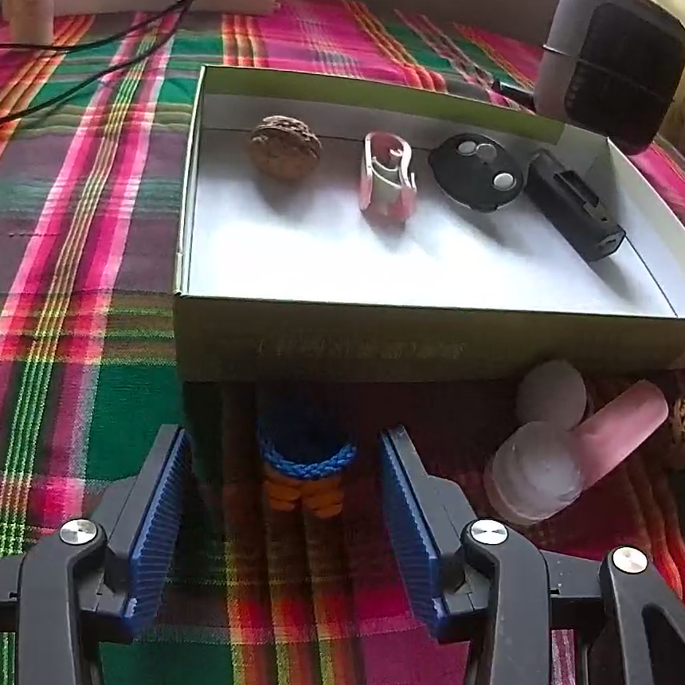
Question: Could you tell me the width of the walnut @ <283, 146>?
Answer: 30 mm

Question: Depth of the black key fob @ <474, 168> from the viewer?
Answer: 210 mm

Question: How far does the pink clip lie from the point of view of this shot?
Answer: 199 mm

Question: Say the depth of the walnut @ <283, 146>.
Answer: 191 mm

